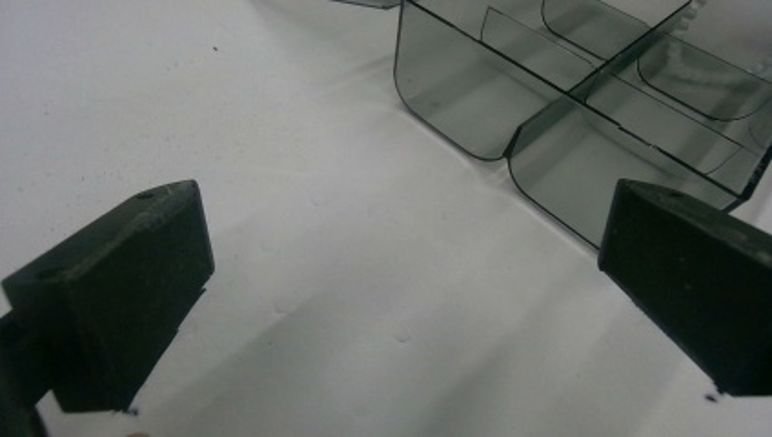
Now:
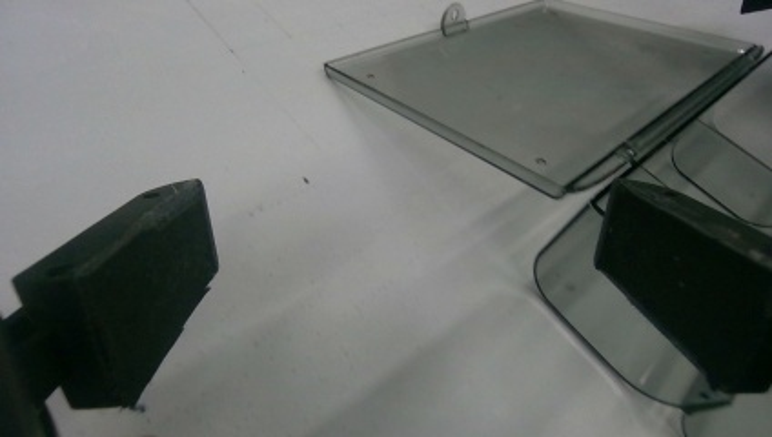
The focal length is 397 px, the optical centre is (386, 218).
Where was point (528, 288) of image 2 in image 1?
[397, 106]
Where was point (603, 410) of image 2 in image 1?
[452, 175]
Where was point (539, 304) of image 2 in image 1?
[406, 115]
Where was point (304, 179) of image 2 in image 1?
[214, 47]
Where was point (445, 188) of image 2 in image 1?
[333, 49]
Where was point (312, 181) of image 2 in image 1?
[220, 49]
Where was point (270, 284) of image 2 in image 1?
[179, 109]
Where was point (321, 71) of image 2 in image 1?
out of view
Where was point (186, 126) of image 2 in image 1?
[117, 21]
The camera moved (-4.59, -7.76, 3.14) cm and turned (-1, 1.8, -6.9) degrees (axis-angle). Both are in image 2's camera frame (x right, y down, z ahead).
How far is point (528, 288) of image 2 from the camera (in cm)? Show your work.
Match in image 1: (397, 106)
Lens distortion: small
Without the rotation = (397, 106) rotated by (1, -1.8, 6.9) degrees = (398, 100)
Shift in y = 100 - 288 = -188 px
Pixels from centre = 100 - 218 = -118 px
Depth = (focal length * move down - pixels from centre * move ahead) / shift = (397 * (-7.76) - (-118) * 3.14) / (-188) = (-3080.72 - (-370.52)) / (-188) = -2710.2 / (-188) = 14.4 cm
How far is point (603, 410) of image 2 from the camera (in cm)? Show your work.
Match in image 1: (452, 175)
Lens distortion: small
Without the rotation = (452, 175) rotated by (1, -1.8, 6.9) degrees = (444, 176)
Shift in y = 176 - 410 = -234 px
Pixels from centre = 176 - 218 = -42 px
Depth = (focal length * move down - pixels from centre * move ahead) / shift = (397 * (-7.76) - (-42) * 3.14) / (-234) = (-3080.72 - (-131.88)) / (-234) = -2948.84 / (-234) = 12.6 cm
